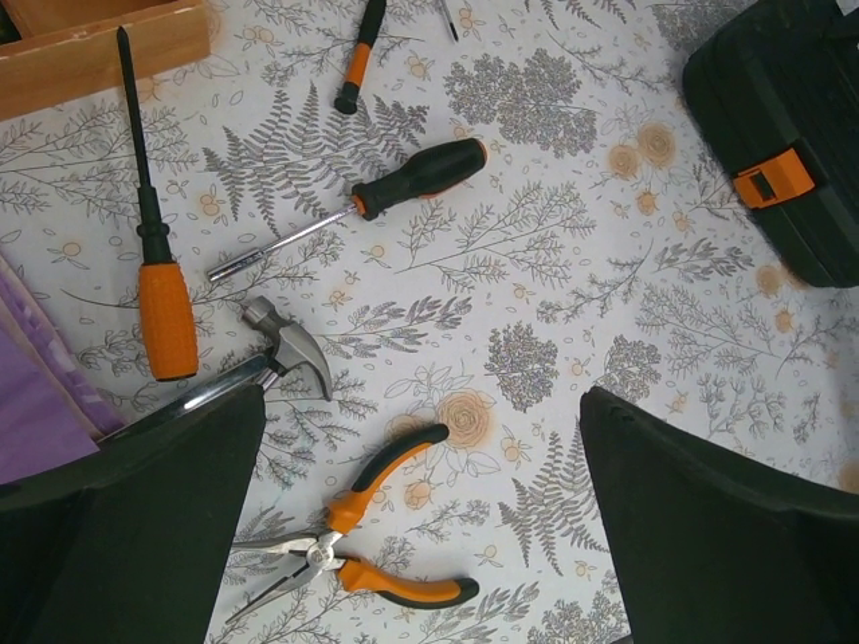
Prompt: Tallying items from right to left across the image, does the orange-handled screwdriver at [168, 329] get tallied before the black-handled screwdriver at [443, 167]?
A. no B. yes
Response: A

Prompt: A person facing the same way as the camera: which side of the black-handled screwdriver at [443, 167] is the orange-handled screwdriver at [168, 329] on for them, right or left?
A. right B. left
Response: B

